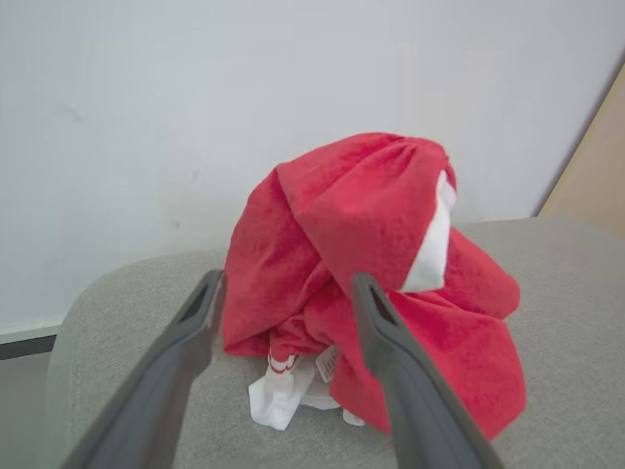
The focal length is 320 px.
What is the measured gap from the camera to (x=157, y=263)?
0.330m

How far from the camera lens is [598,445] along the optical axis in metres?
0.192

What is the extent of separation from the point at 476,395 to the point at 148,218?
53.5cm

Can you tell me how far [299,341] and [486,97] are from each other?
2.623 feet

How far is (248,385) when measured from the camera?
8.14 inches

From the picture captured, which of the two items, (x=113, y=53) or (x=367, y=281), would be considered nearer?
(x=367, y=281)

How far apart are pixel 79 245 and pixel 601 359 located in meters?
0.677

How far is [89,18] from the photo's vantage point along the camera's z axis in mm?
385

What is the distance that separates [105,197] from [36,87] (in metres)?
0.165

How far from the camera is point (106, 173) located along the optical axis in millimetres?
474

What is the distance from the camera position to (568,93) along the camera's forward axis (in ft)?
2.941

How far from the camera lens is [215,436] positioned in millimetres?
177

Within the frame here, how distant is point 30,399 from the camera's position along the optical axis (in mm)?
475

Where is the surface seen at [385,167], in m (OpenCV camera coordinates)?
(0.030, -0.028, 0.137)

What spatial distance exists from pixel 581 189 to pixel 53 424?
1256 mm

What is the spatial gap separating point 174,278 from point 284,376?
0.166 metres

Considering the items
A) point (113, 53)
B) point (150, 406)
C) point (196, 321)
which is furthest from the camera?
point (113, 53)

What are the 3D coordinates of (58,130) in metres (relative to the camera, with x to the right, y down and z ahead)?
(-0.347, -0.143, 0.420)

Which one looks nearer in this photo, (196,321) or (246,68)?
(196,321)

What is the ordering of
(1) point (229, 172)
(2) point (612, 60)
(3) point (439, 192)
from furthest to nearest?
(2) point (612, 60) → (1) point (229, 172) → (3) point (439, 192)

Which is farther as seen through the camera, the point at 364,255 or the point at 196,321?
the point at 364,255

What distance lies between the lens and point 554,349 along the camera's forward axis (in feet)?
0.873

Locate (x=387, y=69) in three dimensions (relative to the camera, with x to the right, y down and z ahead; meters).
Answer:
(0.135, -0.302, 0.614)
